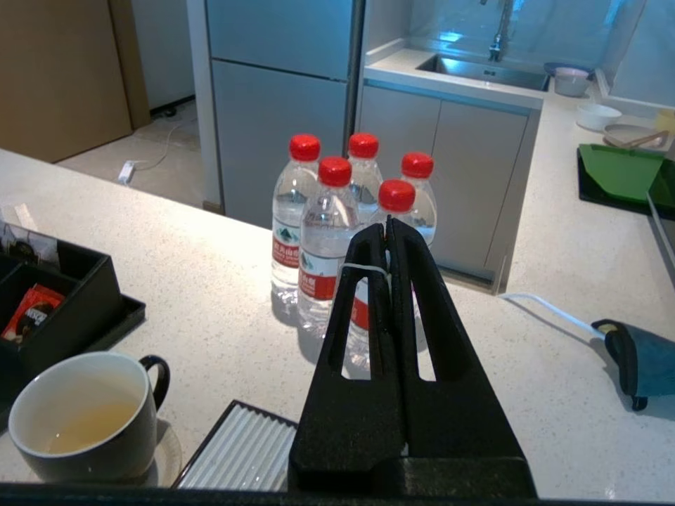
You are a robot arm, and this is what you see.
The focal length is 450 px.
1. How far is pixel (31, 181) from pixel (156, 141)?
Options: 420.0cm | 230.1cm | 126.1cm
230.1cm
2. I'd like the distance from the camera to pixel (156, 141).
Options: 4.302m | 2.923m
2.923m
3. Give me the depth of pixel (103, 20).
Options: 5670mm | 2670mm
2670mm
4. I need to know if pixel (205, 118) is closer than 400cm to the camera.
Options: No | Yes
Yes
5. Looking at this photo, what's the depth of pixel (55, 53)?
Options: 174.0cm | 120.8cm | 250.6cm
250.6cm
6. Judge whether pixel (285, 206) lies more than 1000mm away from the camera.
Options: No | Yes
No
